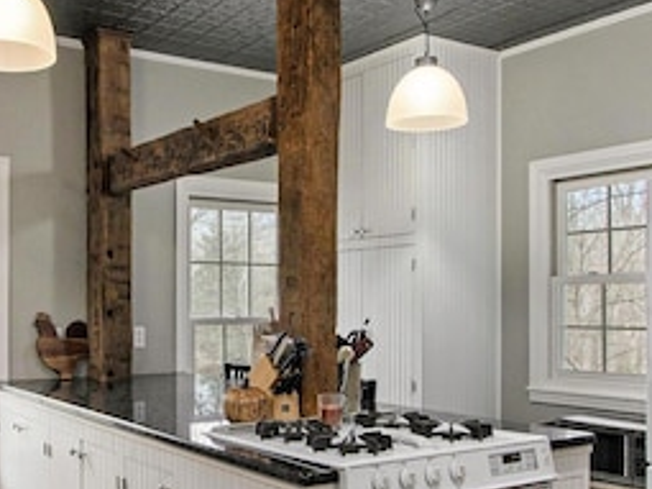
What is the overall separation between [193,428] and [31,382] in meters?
1.73

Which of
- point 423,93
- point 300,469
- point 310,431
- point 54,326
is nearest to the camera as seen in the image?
point 300,469

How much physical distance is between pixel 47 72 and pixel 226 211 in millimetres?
1336

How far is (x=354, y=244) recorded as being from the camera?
15.7ft

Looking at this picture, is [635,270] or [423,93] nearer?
[423,93]

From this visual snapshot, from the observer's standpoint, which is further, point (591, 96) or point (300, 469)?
point (591, 96)

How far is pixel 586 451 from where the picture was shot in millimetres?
2704

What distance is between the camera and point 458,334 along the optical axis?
4515mm

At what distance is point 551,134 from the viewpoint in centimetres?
461

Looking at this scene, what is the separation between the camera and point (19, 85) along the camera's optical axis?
405 cm

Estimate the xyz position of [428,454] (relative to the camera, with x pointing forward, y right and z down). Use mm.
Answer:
(2177, 260, 559)

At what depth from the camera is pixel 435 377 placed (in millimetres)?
4357

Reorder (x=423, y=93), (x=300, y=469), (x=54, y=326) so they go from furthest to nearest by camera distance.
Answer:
(x=54, y=326), (x=423, y=93), (x=300, y=469)

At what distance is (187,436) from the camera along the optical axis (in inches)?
95.1

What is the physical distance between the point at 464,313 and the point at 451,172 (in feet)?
2.50

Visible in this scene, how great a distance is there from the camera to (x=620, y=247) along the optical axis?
14.4 ft

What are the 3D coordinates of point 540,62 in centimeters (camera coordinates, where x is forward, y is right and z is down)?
(469, 110, -95)

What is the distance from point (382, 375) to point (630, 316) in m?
1.24

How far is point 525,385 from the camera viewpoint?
4597mm

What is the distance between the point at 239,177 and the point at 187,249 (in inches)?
22.4

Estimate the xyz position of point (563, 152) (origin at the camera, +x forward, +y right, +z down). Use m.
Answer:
(4.53, 1.19, -0.46)

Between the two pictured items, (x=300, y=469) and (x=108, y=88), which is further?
(x=108, y=88)

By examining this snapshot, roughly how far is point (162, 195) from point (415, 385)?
175 cm
